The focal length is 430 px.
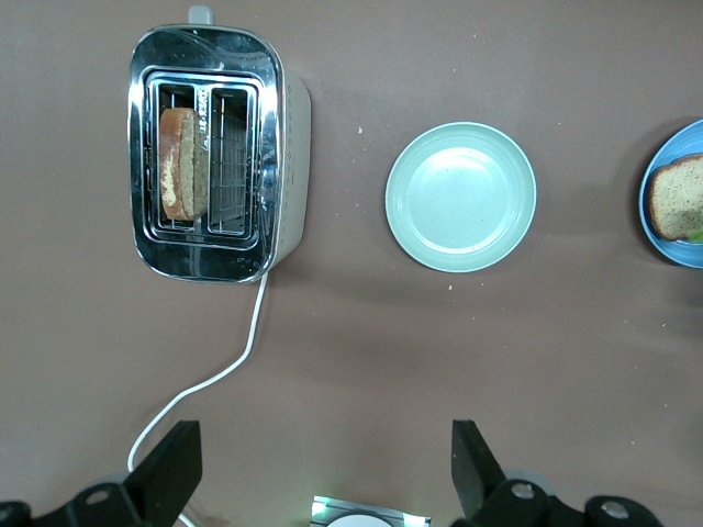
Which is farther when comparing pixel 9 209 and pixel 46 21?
pixel 9 209

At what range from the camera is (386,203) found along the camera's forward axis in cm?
57.1

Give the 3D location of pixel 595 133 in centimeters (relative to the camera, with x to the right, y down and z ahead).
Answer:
(31.9, -17.9, 56.0)

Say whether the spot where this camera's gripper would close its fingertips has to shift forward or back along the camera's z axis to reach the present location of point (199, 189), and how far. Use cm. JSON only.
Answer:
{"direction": "forward", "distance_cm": 25.2}

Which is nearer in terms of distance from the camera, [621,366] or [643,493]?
[621,366]

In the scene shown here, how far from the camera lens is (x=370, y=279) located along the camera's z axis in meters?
0.618

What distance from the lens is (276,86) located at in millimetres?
398

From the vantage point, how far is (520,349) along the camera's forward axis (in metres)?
0.629

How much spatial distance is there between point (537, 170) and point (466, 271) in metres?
0.167

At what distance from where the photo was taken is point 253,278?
0.441 m

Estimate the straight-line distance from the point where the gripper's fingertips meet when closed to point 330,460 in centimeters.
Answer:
58.0

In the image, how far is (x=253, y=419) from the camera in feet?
2.227

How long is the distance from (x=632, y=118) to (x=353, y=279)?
0.429 metres

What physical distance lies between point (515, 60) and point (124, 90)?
527mm

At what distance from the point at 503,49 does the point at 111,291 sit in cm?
65.4

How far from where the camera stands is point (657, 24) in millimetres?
529

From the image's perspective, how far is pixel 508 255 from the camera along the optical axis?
1.965ft

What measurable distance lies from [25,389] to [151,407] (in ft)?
0.689

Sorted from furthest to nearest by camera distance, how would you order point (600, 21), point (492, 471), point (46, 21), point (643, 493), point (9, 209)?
point (643, 493)
point (9, 209)
point (46, 21)
point (600, 21)
point (492, 471)

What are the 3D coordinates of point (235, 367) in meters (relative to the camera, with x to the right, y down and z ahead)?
(-0.184, 0.153, 0.655)

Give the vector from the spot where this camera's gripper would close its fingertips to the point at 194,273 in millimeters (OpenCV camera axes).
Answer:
(-155, -56, 274)

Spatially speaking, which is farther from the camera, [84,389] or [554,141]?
[84,389]

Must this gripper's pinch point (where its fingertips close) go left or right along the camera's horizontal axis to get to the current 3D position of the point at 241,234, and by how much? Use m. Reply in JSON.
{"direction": "left", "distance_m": 0.105}

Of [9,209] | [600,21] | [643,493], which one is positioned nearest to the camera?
[600,21]

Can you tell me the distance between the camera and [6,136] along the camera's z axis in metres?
0.603

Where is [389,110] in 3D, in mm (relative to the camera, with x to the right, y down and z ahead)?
(46, -211, 568)

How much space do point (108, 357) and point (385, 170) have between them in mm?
519
